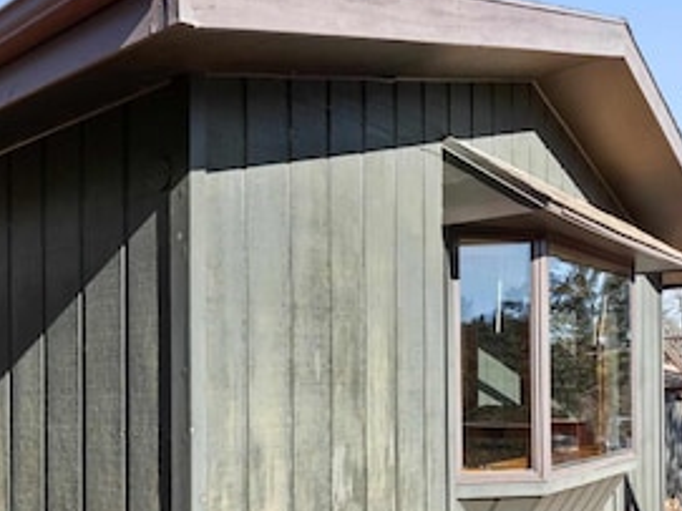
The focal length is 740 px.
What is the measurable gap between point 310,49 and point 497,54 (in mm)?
1230

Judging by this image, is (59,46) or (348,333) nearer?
(59,46)

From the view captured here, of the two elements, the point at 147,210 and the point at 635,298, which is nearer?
the point at 147,210

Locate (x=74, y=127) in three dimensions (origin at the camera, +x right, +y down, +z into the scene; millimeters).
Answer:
(-1068, -516, 2895)

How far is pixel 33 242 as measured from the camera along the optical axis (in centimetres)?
299

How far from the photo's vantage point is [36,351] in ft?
9.51

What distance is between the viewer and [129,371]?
2.57 m

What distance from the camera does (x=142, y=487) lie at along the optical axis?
2478mm

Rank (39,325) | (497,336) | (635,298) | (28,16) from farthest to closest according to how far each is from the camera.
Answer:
1. (635,298)
2. (497,336)
3. (39,325)
4. (28,16)

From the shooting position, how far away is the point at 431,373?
3611 mm

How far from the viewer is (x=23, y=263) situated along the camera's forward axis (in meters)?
3.02

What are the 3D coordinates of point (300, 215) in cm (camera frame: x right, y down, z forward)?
(-17, -15, 293)

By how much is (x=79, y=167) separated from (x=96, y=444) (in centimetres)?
109

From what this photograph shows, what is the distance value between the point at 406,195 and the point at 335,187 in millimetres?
546

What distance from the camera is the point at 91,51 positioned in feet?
7.12

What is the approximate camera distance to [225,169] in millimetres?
2614

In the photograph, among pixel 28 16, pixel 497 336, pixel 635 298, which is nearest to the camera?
pixel 28 16

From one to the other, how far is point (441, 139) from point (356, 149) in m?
0.73

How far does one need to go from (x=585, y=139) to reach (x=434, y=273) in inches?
89.2

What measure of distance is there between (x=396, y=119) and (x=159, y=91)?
1.27m

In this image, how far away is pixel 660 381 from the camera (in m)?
6.78

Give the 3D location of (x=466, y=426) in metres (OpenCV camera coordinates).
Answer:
(0.61, 0.87, 3.86)

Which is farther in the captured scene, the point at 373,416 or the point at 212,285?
the point at 373,416
